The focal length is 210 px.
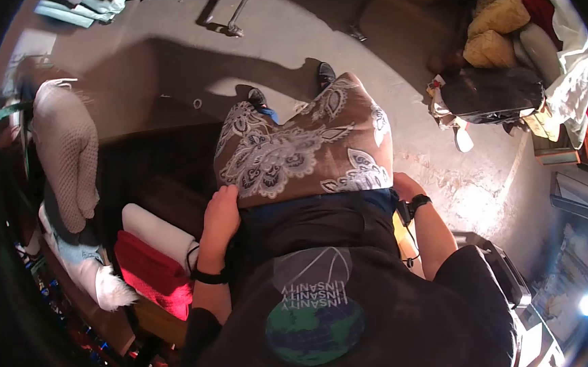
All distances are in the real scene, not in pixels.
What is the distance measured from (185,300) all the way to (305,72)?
116.6 centimetres

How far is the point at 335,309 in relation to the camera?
0.22m

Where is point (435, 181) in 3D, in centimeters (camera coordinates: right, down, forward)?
(92.4, -0.3, 113.9)

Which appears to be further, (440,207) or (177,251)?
(440,207)

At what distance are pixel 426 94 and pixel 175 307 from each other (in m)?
1.54

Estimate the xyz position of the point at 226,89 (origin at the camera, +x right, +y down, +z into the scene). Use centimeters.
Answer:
(-41.4, -56.2, 112.0)

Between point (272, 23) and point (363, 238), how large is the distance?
1232mm

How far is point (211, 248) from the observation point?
379 mm

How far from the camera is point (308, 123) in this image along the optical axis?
0.59m

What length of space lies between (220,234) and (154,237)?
9.15 inches

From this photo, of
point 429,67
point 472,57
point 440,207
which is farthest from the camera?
point 440,207

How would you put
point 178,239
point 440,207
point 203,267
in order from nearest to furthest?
point 203,267 < point 178,239 < point 440,207

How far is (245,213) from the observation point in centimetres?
43.6

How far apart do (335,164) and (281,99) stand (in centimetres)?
76.6

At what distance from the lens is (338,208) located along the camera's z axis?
1.241 ft

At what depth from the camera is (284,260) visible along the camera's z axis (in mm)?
302

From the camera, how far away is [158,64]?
1330 millimetres

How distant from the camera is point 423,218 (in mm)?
428

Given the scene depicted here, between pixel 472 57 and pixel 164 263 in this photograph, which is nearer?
pixel 164 263

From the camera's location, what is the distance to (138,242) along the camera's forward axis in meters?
0.43

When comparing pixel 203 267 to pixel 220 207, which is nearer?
pixel 203 267

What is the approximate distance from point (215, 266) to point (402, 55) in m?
1.29

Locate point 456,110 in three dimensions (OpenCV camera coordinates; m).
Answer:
(0.967, -0.431, 0.906)
